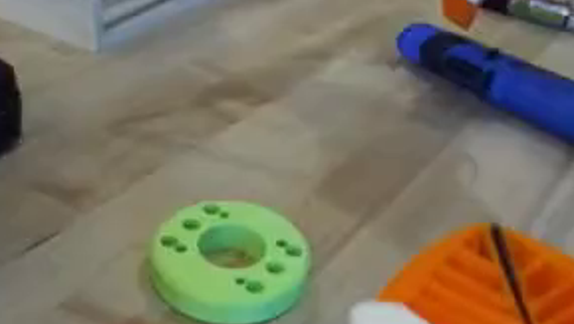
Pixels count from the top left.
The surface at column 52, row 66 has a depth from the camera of 23.2 inches.
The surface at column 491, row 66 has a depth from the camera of 24.2 inches.
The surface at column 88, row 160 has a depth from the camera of 19.3 inches.
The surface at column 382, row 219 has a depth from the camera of 18.7 inches.
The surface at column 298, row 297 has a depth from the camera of 15.6 inches.
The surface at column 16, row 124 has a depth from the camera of 19.0 inches.
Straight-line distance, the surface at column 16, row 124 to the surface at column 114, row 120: 2.9 inches.
